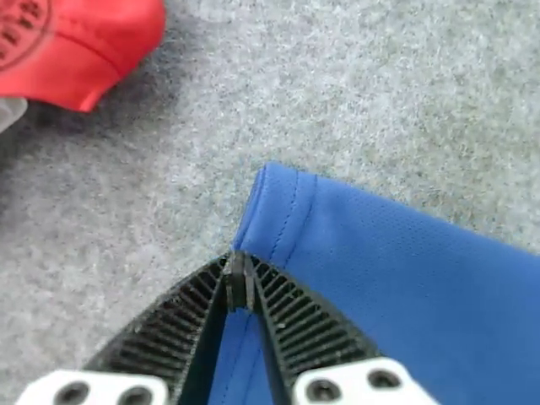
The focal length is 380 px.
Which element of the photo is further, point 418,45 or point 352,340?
point 418,45

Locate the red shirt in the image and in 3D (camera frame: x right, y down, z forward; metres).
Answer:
(80, 43), at (-0.048, -0.041, 0.102)

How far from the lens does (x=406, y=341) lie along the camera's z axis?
0.137 metres

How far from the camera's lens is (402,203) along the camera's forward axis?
0.149m

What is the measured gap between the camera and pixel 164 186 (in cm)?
14.4

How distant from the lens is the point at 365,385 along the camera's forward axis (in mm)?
72

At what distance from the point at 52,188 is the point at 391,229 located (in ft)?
0.406

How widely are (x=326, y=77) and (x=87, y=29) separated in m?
0.087

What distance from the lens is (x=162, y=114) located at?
14.6 centimetres

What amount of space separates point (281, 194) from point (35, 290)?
0.095 metres

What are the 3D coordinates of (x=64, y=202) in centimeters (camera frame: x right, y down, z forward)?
(-7.2, 0.1, 14.1)

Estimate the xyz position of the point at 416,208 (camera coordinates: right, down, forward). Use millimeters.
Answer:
(60, 4, 149)

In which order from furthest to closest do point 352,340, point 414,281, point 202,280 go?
point 414,281
point 202,280
point 352,340

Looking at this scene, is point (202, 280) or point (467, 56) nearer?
point (202, 280)

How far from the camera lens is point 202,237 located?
143 millimetres

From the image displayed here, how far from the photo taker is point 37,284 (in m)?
0.138

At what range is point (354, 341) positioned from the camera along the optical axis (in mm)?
85

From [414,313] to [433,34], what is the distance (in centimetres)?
11.0
